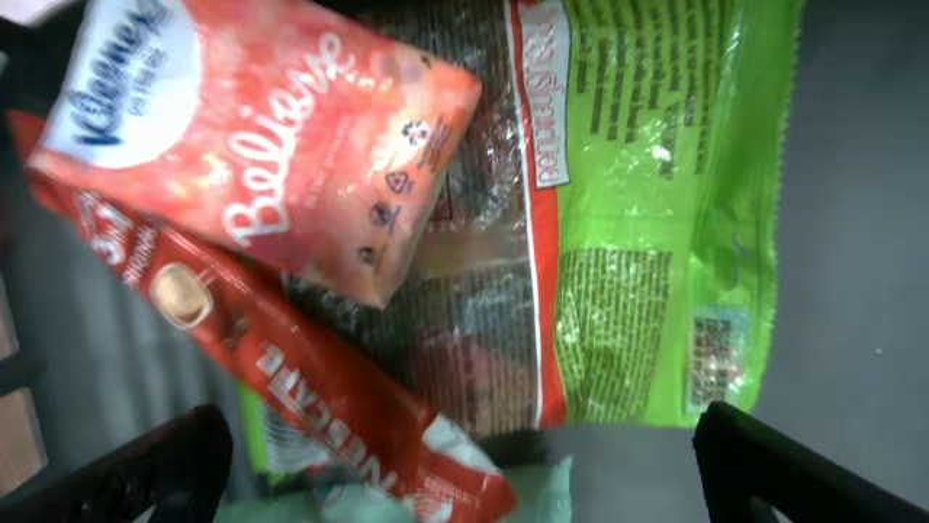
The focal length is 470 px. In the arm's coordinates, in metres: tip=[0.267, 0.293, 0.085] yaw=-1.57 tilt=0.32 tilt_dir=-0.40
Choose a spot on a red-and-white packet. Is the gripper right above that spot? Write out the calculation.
Red-and-white packet: pixel (411, 452)
Spot straight below the gripper: (445, 362)
Error right in the picture ≈ -0.010 m
Error up in the picture ≈ -0.018 m
Picture right, in the arm's axes = (cos(yaw), sin(yaw)) = (cos(-1.57), sin(-1.57)) = (0.001, -1.000)
Picture up, in the arm's axes = (-sin(yaw), cos(yaw)) = (1.000, 0.001)
Move = error right × picture right + error up × picture up = -0.010 × (0.001, -1.000) + (-0.018) × (1.000, 0.001) = (-0.018, 0.010) m
Goal = tip + move = (0.267, 0.293) + (-0.018, 0.010) = (0.249, 0.303) m
Distance to move = √((-0.018)² + 0.010²) = 0.021 m
Lined up (within 0.02 m)? 0.021 ≥ 0.02, so no
